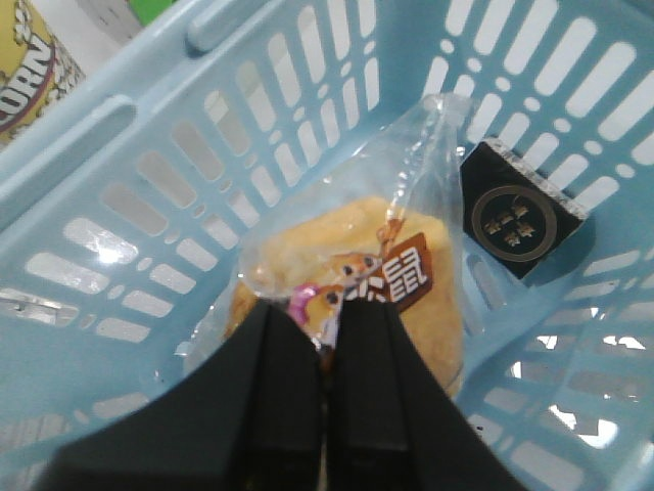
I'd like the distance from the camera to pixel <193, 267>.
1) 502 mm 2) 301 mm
2
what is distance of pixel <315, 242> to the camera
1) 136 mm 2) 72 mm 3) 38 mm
1
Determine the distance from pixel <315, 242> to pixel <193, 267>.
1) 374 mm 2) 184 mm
2
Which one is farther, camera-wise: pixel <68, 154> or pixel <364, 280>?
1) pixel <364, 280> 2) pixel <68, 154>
2
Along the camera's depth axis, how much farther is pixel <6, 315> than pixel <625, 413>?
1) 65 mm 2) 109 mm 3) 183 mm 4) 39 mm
4
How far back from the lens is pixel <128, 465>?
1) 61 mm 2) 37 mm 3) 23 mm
1
